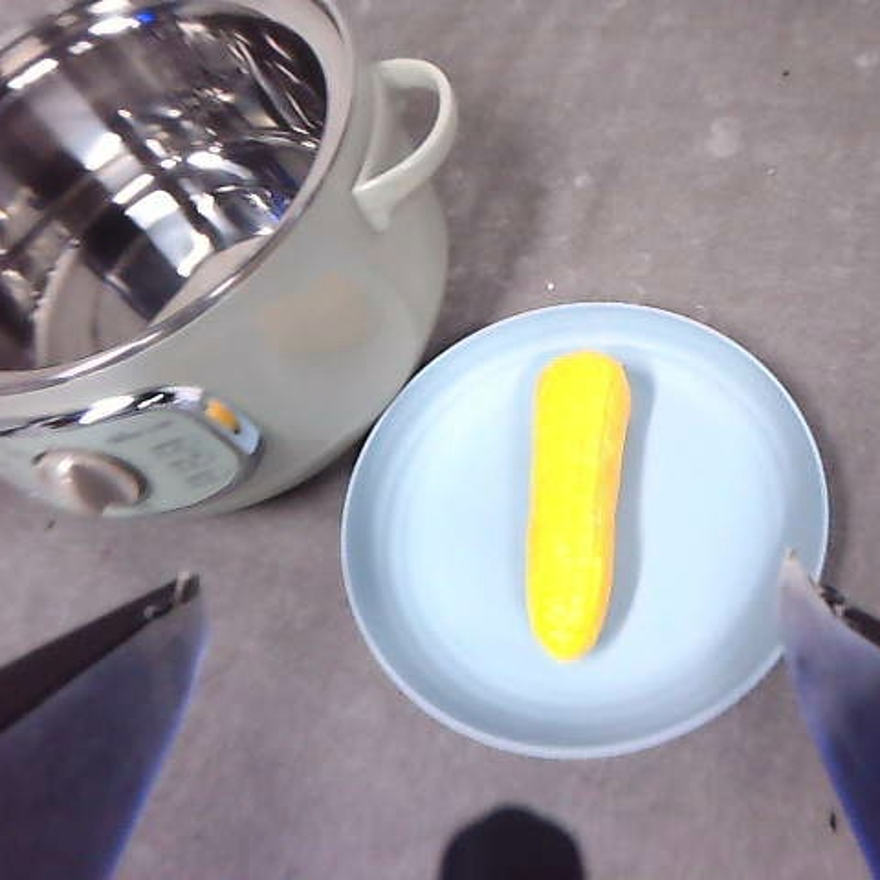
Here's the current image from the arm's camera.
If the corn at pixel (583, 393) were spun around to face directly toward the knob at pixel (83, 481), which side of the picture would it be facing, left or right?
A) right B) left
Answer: B) left
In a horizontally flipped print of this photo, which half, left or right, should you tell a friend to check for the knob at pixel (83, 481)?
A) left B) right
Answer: B) right
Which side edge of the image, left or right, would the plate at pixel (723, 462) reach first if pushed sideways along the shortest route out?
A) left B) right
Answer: B) right
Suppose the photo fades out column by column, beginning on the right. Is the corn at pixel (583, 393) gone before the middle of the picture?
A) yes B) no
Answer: A) yes
